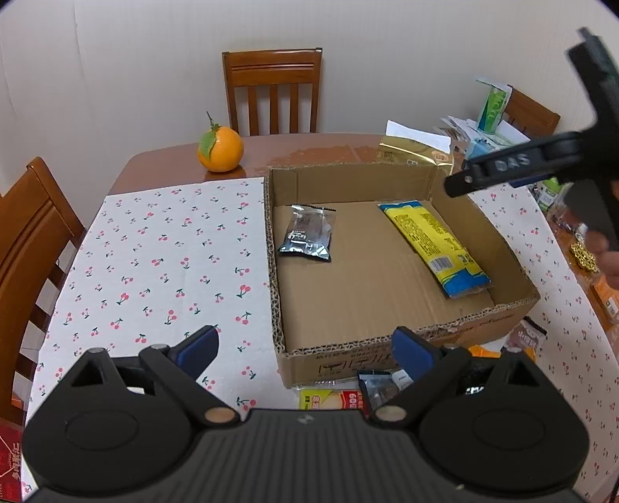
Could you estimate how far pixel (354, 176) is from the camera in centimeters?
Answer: 38.1 centimetres
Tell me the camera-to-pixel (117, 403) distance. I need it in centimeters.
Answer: 5.3 centimetres
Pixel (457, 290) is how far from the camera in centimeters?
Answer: 27.7 centimetres
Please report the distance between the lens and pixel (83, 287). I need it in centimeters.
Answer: 29.3 centimetres
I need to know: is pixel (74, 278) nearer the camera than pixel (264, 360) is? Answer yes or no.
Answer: no
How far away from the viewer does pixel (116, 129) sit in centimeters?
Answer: 102.8 centimetres
